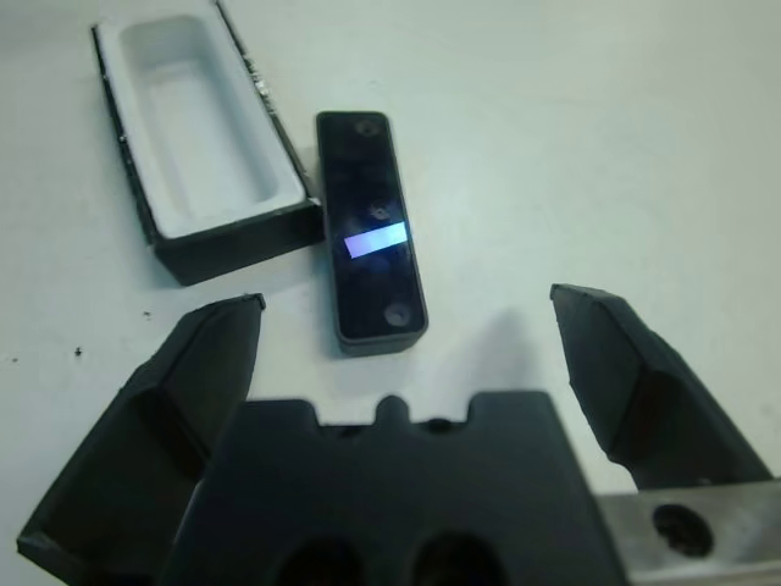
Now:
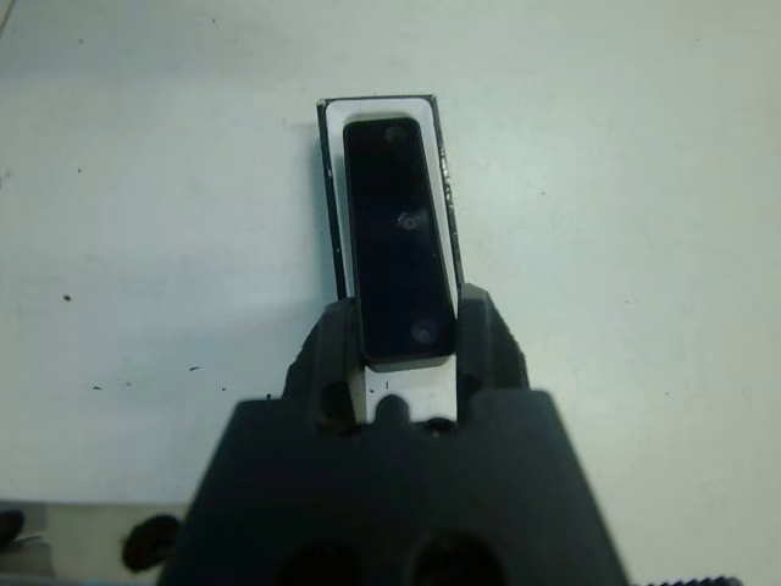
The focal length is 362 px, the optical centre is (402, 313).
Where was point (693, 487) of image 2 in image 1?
[649, 310]
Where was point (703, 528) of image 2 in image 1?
[684, 350]
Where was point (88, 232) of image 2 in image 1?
out of view
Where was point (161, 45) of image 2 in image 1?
out of view
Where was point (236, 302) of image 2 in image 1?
[25, 256]
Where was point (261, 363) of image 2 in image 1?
[65, 315]
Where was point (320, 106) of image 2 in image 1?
[91, 33]
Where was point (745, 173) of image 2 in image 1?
[559, 37]
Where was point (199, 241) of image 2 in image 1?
out of view
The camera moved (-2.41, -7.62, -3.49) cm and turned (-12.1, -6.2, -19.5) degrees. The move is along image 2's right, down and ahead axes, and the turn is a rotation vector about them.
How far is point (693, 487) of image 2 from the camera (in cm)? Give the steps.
Match in image 1: (649, 310)
Lens distortion: small
Without the rotation = (649, 310) rotated by (12.1, 6.2, 19.5) degrees = (709, 328)
Shift in y = 328 - 487 = -159 px
Pixels from centre = 328 - 313 = 15 px
Depth = (focal length * move down - pixels from centre * move ahead) / shift = (362 * (-7.62) - 15 * (-3.49)) / (-159) = (-2758.44 - (-52.35)) / (-159) = -2706.09 / (-159) = 17.0 cm
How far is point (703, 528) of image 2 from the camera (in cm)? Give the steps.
Match in image 1: (684, 350)
Lens distortion: small
Without the rotation = (684, 350) rotated by (12.1, 6.2, 19.5) degrees = (724, 380)
Shift in y = 380 - 528 = -148 px
Pixels from centre = 380 - 313 = 67 px
Depth = (focal length * move down - pixels from centre * move ahead) / shift = (362 * (-7.62) - 67 * (-3.49)) / (-148) = (-2758.44 - (-233.83)) / (-148) = -2524.61 / (-148) = 17.1 cm
